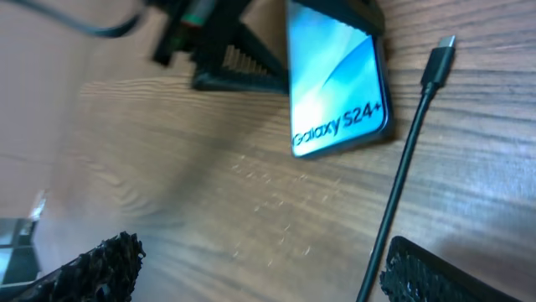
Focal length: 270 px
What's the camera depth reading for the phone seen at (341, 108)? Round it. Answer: about 0.16 metres
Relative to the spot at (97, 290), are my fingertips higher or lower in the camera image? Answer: higher
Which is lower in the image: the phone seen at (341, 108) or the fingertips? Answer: the fingertips
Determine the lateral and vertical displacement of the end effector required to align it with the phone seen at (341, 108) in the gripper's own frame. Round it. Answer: 0.04 metres right, then 0.03 metres up
